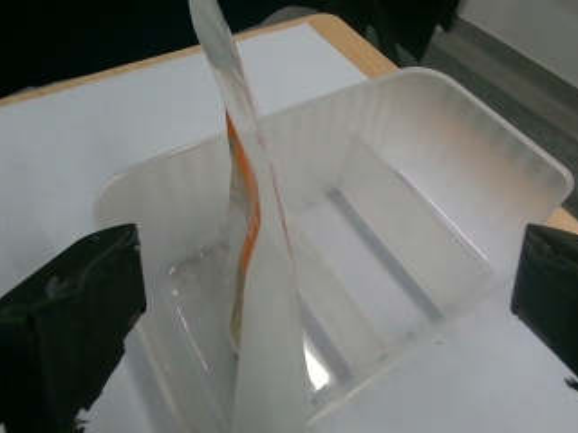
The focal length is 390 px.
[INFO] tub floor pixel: column 382, row 262
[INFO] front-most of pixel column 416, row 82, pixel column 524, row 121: Pixel column 416, row 82.
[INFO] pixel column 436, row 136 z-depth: 280 mm.
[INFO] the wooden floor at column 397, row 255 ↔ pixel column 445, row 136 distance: Wooden floor not visible.
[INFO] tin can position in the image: No tin can in view.
